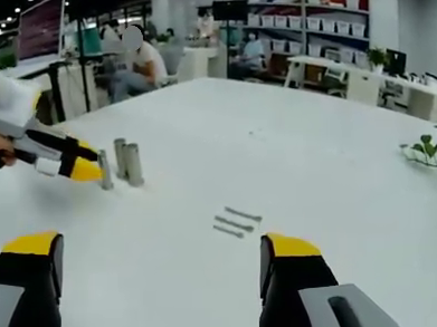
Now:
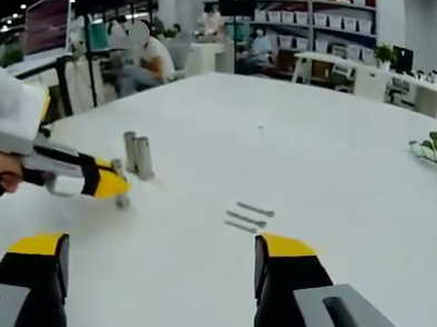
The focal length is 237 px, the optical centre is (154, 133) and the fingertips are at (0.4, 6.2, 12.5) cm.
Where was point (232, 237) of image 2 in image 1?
[221, 242]
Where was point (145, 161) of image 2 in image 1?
[135, 167]
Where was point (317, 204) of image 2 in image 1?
[306, 209]
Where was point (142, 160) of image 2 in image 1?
[132, 166]
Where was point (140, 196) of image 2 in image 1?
[130, 200]
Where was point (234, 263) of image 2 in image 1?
[222, 267]
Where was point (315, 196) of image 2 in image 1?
[304, 201]
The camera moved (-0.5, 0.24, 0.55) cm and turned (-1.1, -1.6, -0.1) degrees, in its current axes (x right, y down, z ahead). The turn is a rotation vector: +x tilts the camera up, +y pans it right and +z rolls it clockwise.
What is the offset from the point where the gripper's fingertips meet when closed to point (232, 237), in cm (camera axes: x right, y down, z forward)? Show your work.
Match in image 1: (221, 242)
Lens distortion: too large to triangulate
Depth ≈ 23.5 cm
Right of the camera ≈ 8.7 cm
Down from the camera ≈ 11.7 cm
From the fingertips = (right, down, depth) − fingertips = (8.7, 11.7, 23.5) − (0.4, 6.2, 12.5) = (8.3, 5.5, 11.0) cm
Between the fingers? no
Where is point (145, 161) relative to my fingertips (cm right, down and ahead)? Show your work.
Match in image 1: (135, 167)
Lens distortion: small
Without the rotation = (135, 167) rotated by (1.1, 1.6, 0.1) degrees = (142, 162)
Parallax in x = 142 − 145 = -3 px, too small to triangulate
Depth ≈ 34.7 cm
Right of the camera = (x − centre x) × depth ÷ focal length = (145 − 154) × 34.7 ÷ 237 = -1.3 cm
Down from the camera = (y − centre y) × depth ÷ focal length = (161 − 133) × 34.7 ÷ 237 = 4.1 cm
From the fingertips = (right, down, depth) − fingertips = (-1.3, 4.1, 34.7) − (0.4, 6.2, 12.5) = (-1.7, -2.1, 22.2) cm
Between the fingers? no
